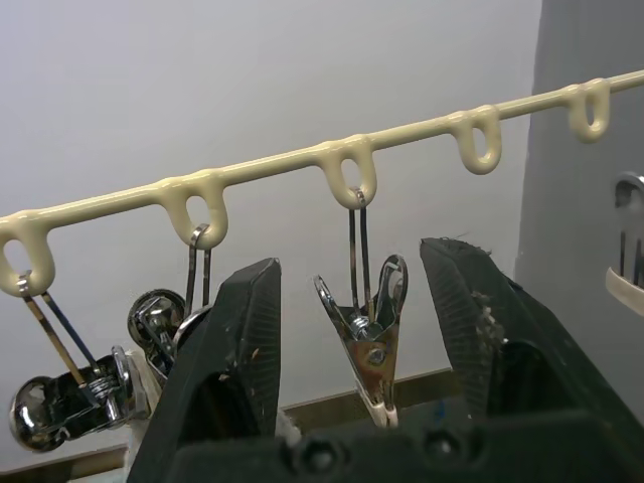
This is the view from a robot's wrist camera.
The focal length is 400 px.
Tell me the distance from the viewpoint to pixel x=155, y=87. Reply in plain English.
Pixel x=155, y=87 has a depth from the camera of 66.5 centimetres.

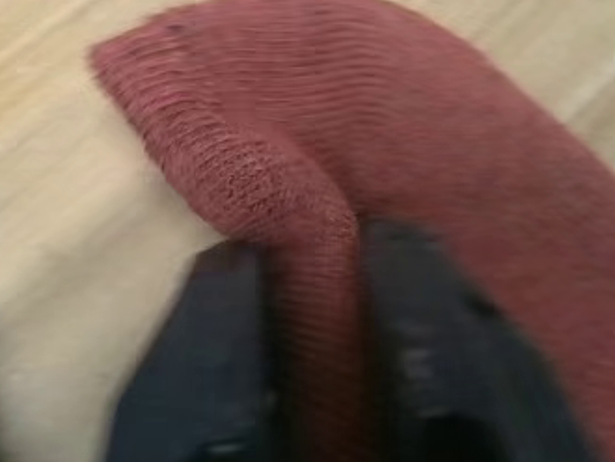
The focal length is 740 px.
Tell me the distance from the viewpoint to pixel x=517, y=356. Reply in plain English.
Pixel x=517, y=356 has a depth from the camera of 7.6 centimetres.

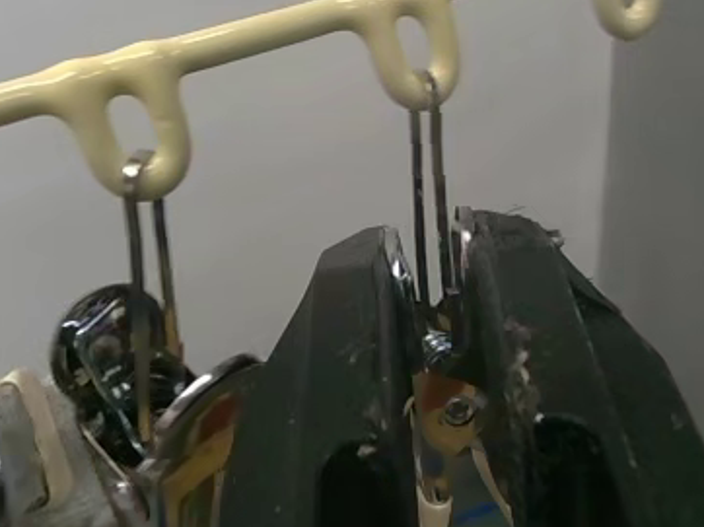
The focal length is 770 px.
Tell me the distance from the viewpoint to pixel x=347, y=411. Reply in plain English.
Pixel x=347, y=411 has a depth from the camera of 7.0 centimetres.

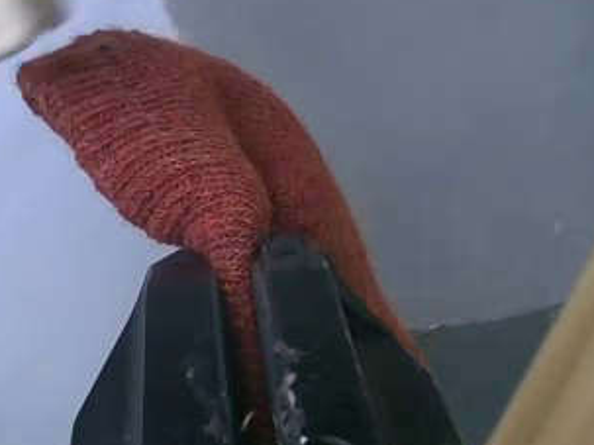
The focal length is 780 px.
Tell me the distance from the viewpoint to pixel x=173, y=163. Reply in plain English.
Pixel x=173, y=163 has a depth from the camera of 10.2 centimetres.

